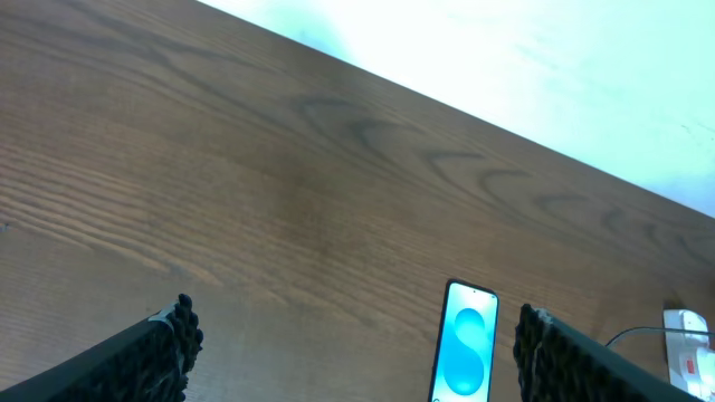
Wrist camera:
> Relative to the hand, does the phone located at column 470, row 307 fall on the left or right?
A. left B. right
B
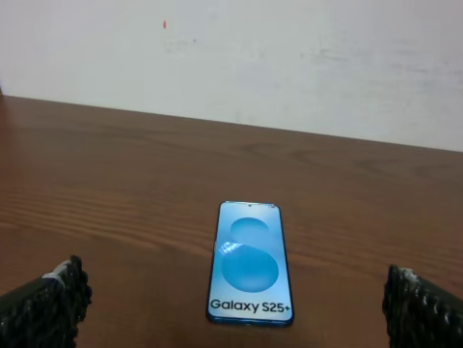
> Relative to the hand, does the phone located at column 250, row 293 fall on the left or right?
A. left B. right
B
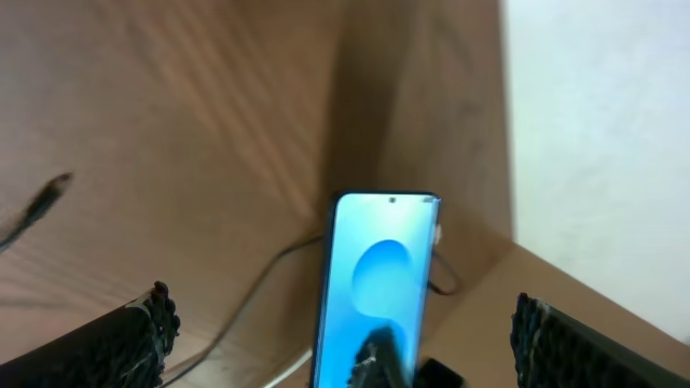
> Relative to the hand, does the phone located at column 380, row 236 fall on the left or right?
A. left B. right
B
